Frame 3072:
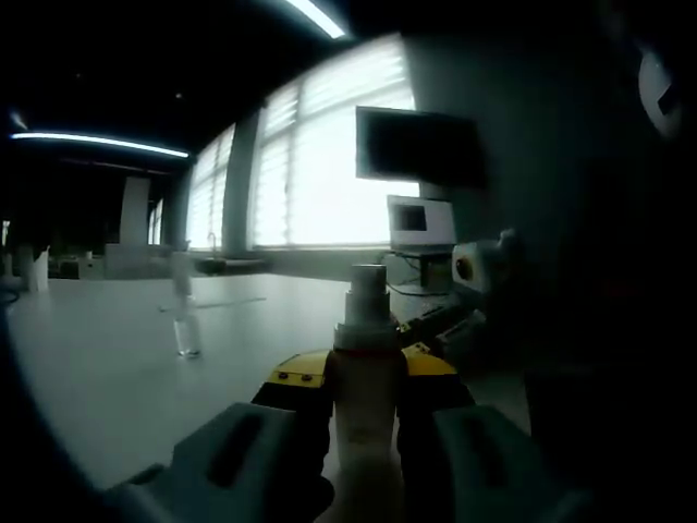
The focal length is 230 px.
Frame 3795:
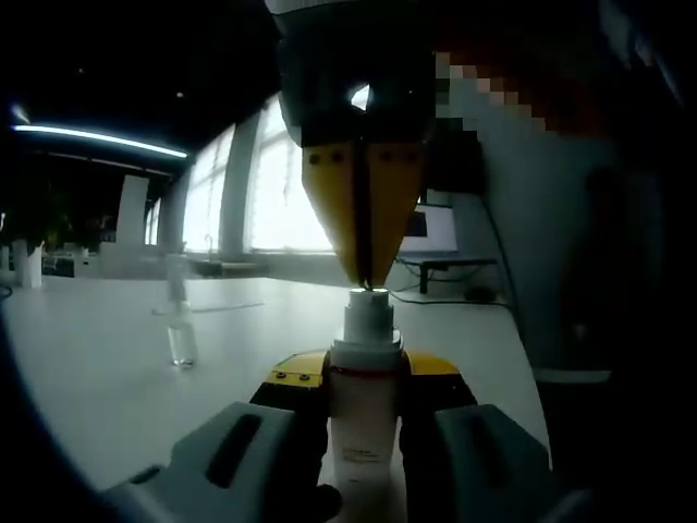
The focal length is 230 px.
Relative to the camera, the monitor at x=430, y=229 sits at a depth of 3 ft.
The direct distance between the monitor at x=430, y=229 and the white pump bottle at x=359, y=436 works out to 3 ft.
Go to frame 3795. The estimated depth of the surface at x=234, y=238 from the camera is 7 ft.
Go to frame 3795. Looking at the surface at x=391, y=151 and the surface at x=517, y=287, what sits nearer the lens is the surface at x=391, y=151.
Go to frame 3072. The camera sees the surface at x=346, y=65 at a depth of 5 ft.
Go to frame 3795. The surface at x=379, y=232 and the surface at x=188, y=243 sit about 14 ft from each other.
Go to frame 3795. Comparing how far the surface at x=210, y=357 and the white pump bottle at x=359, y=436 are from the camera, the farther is the surface at x=210, y=357.
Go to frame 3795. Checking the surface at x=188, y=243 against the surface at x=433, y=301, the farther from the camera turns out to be the surface at x=188, y=243.
